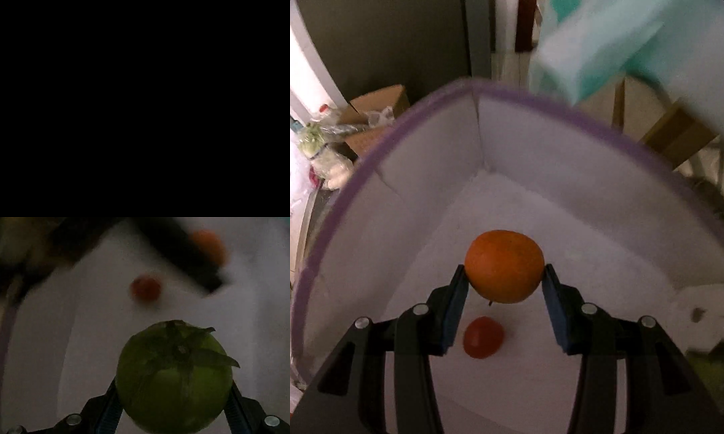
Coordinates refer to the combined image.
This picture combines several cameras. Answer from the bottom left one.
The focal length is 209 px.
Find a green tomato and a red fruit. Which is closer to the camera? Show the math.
Green tomato: at (174, 379), depth ≈ 8.1 cm
Red fruit: at (146, 288), depth ≈ 25.3 cm
Depths: 8.1 < 25.3
Closer: green tomato
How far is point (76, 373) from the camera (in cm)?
23.1
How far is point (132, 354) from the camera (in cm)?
9.3
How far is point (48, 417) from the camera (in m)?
0.19
